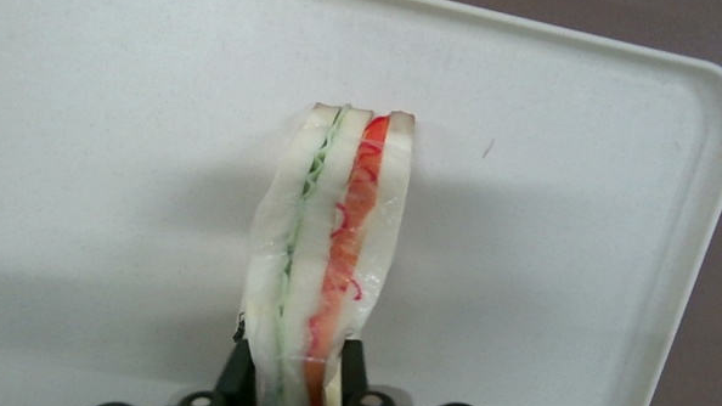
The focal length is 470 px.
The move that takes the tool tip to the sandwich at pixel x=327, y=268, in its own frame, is 0.9cm to the right, 3.7cm up and 0.7cm back.
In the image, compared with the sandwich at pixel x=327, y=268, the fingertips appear lower.
